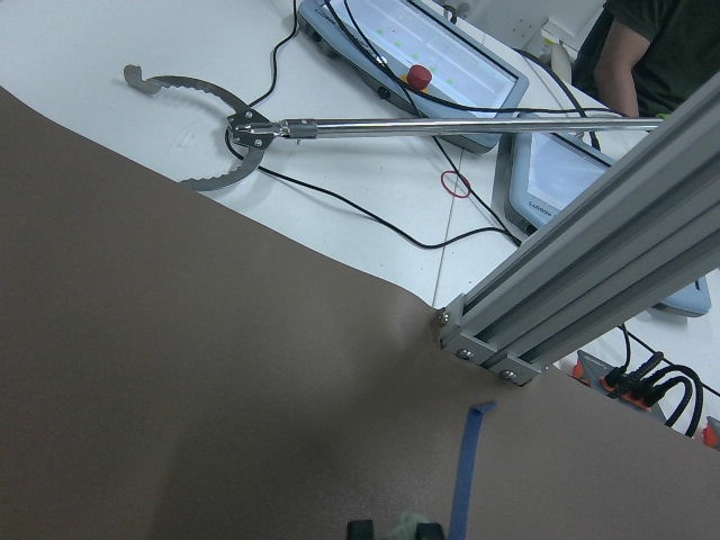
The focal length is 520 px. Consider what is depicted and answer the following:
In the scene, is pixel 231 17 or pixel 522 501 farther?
pixel 231 17

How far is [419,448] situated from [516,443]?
7.6 centimetres

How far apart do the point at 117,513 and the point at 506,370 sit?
0.214m

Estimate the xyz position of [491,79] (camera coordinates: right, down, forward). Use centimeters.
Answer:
(18.2, -27.1, 73.1)

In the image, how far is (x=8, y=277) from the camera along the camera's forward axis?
10.78 inches

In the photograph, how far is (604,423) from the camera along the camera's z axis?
39.4 cm

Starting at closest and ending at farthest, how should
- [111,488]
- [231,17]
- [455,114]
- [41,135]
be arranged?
[111,488], [41,135], [231,17], [455,114]

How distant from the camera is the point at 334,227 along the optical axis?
50.8cm

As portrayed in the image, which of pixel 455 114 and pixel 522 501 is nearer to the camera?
pixel 522 501

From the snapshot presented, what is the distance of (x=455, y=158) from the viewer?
25.68 inches

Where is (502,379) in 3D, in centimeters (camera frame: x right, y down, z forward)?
(8.6, 6.5, 32.0)

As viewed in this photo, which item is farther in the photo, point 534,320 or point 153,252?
point 153,252

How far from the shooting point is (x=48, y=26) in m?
0.460

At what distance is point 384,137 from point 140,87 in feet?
0.876

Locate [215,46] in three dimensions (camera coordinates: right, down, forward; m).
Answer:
(-0.153, -0.238, 0.550)

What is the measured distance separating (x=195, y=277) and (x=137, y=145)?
17.9 cm

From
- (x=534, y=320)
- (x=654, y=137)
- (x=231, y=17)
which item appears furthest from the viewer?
(x=231, y=17)

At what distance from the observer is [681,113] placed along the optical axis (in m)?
0.207

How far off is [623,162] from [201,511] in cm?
25.1

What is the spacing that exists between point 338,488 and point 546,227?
0.178 meters

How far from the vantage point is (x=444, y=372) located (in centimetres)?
34.4

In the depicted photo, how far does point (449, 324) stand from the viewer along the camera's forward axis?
0.328m

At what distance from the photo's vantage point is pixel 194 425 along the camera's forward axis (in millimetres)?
271
